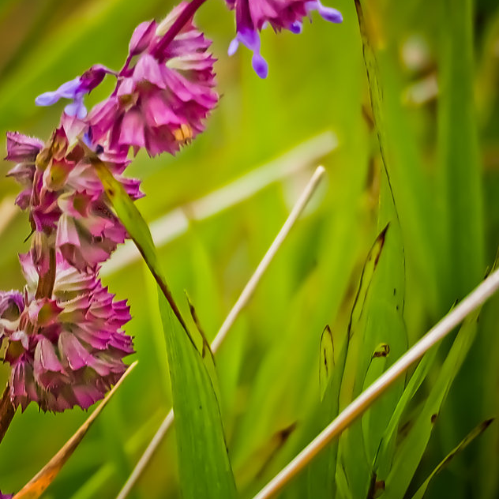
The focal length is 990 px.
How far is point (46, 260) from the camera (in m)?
0.17
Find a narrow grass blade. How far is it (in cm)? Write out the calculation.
Position in the image: (138, 235)
Edges: (95, 156), (196, 347)
Apparent size = sqrt((196 - 95)^2 + (347 - 156)^2) = 216 px
True size: about 3.6 cm
Depth = focal length * true size / apparent size = 990 * 3.6 / 216 = 16.5 cm
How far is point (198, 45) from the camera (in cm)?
17.1
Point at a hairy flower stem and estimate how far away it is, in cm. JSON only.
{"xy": [1, 409], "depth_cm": 17.0}
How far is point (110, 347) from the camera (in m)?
0.17
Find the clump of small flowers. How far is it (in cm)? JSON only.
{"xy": [58, 339], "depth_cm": 16.8}
